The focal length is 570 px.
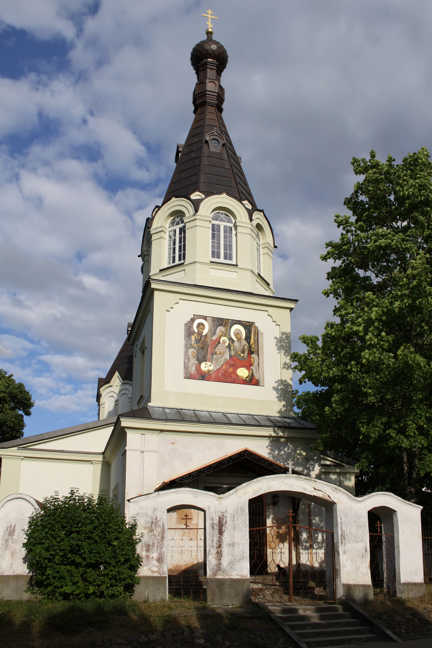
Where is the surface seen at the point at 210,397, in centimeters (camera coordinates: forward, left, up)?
(1520, 14, -197)

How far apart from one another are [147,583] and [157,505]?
1.33 metres

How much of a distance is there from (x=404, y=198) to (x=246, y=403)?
6.71 meters

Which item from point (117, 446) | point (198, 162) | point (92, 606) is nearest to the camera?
point (92, 606)

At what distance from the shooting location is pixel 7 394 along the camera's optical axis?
27344mm

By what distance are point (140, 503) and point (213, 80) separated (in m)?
18.0

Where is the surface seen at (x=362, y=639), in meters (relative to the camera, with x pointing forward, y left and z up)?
(9.52, -2.46, -5.29)

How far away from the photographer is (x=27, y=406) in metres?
28.7

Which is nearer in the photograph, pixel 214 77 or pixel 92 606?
pixel 92 606

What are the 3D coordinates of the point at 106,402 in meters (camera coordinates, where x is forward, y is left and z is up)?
(28.62, 5.53, -3.96)

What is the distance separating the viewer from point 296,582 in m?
12.4

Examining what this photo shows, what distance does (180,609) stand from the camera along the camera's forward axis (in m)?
9.55

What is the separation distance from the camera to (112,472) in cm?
1717

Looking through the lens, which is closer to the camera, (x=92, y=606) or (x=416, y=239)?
(x=92, y=606)

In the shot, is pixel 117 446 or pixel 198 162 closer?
pixel 117 446

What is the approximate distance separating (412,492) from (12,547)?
343 inches

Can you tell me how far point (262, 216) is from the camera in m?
18.9

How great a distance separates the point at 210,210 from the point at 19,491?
10458 mm

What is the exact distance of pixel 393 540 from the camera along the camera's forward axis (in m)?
11.7

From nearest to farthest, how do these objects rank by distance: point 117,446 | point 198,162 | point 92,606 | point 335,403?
point 92,606
point 335,403
point 117,446
point 198,162

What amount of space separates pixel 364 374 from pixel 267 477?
346cm

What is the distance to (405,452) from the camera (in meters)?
13.5

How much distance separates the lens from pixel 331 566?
11156 mm
